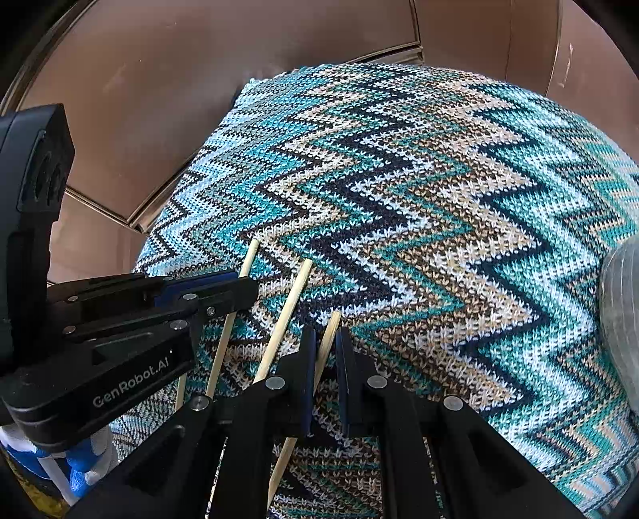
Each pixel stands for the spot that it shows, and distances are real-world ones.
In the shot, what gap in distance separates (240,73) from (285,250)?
9.88 inches

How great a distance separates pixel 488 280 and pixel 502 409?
6.3 centimetres

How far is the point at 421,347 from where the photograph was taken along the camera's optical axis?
10.1 cm

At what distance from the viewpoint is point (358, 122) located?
146 millimetres

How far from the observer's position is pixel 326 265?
12.7 cm

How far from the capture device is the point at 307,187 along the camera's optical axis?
0.145 meters

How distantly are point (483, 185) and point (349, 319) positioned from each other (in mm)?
103

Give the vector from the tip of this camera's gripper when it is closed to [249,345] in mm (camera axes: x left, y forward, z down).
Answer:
(44, 3, 5)

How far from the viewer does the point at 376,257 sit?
11.9cm

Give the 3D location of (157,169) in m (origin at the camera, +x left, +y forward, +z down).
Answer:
(0.235, 0.265, -0.145)

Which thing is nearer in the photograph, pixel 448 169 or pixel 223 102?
pixel 448 169

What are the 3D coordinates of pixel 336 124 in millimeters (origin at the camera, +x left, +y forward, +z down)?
(-8, 152, -104)

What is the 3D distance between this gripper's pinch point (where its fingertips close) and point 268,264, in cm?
5.4

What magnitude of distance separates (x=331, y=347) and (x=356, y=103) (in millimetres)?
169

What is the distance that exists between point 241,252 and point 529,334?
16.8 centimetres

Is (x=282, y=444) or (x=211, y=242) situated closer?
(x=282, y=444)

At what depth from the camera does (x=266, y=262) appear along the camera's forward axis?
0.140 m

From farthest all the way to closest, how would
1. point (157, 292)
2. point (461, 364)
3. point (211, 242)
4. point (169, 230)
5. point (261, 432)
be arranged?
point (169, 230) > point (211, 242) > point (157, 292) > point (461, 364) > point (261, 432)

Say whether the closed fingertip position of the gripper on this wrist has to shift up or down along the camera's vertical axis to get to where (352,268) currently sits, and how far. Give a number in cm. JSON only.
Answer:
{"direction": "up", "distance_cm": 3.8}

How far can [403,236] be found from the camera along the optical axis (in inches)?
4.61

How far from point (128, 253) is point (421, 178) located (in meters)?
0.480

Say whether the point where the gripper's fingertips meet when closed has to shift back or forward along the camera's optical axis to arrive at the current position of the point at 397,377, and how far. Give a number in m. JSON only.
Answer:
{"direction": "back", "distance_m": 0.026}

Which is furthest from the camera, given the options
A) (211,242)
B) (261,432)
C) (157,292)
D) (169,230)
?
(169,230)

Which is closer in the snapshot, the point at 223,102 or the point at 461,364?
the point at 461,364

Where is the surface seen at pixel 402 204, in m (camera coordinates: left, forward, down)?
(-0.040, 0.121, -0.036)

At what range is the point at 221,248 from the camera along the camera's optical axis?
0.508 feet

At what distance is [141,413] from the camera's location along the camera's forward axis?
16.0 cm
